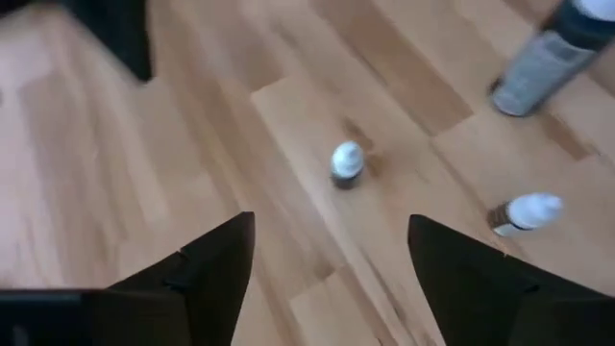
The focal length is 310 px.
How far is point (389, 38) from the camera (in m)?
0.249
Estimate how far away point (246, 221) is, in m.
0.096
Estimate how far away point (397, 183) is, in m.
0.207
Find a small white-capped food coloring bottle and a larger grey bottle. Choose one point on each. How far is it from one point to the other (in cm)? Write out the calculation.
Small white-capped food coloring bottle: pixel (347, 164), depth: about 17.5 cm
Larger grey bottle: pixel (533, 66), depth: about 18.1 cm
Offset across the image: about 12.5 cm
Depth offset = 18.1 - 17.5 = 0.6 cm
Straight-line distance = sqrt(offset across the image^2 + depth offset^2) = sqrt(12.5^2 + 0.6^2) = 12.5 cm
